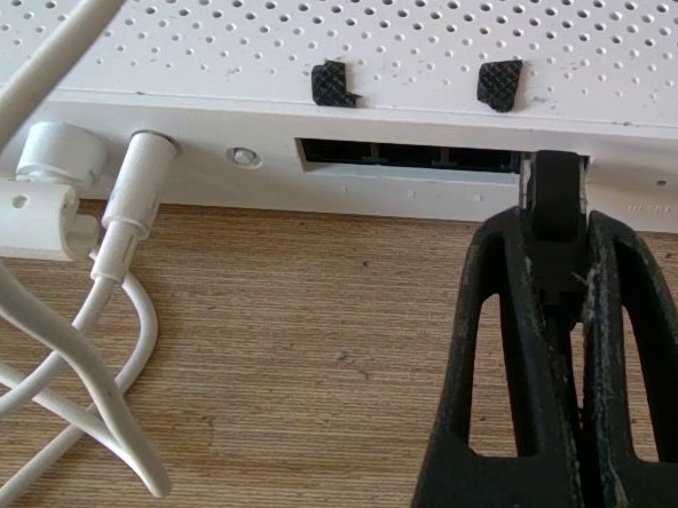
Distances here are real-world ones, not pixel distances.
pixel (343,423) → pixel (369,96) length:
2.7 inches
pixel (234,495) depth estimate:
6.0 inches
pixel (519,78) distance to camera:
5.9 inches
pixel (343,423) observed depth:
6.2 inches
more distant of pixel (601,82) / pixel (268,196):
pixel (268,196)
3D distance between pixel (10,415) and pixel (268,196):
2.8 inches
